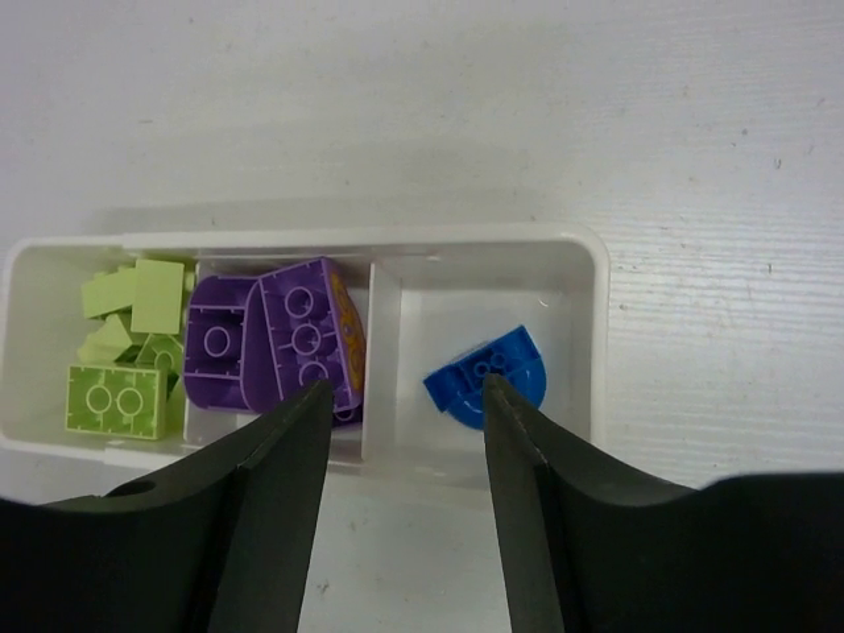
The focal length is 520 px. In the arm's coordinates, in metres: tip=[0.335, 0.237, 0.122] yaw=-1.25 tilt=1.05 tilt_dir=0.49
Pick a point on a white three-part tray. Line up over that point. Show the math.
White three-part tray: pixel (592, 303)
Spot straight below the gripper: (462, 391)
Gap right in the picture ≈ 0.053 m
Gap up in the picture ≈ 0.028 m
Picture right, in the arm's axes = (cos(yaw), sin(yaw)) = (cos(-1.25), sin(-1.25)) = (0.315, -0.949)
Picture up, in the arm's axes = (-sin(yaw), cos(yaw)) = (0.949, 0.315)
Move = gap right × picture right + gap up × picture up = 0.053 × (0.315, -0.949) + 0.028 × (0.949, 0.315) = (0.043, -0.041) m
Goal = tip + move = (0.335, 0.237) + (0.043, -0.041) = (0.378, 0.196) m
Distance to move = √(0.043² + (-0.041)²) = 0.059 m
Lined up before the move (within 0.02 m)? 0.059 ≥ 0.02, so no
